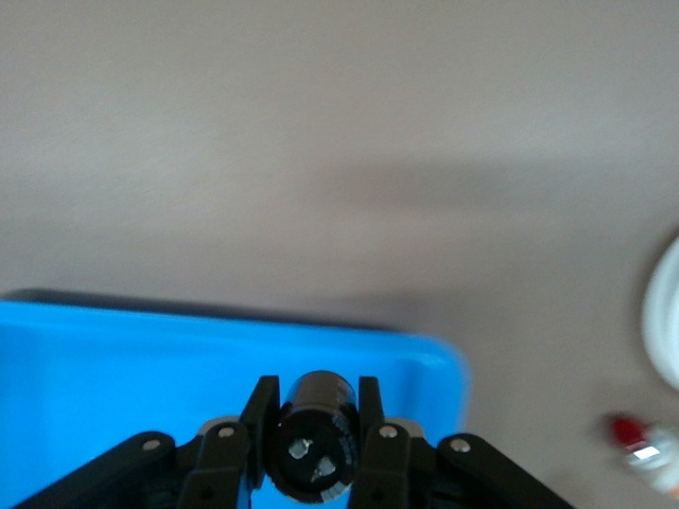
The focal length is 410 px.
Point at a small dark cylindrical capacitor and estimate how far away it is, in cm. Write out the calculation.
Pixel: (312, 461)
Endpoints: (272, 437), (357, 437)
Size in pixels = 357 - 272 = 85 px
Actual size ≈ 2.6 cm
Depth = focal length · actual size / size in pixels = 410 · 2.6 / 85 = 12.5 cm
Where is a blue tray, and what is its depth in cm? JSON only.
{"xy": [92, 376], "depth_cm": 28.1}
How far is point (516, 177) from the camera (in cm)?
27.4
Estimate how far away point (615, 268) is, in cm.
29.2
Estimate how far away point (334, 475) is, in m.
0.12
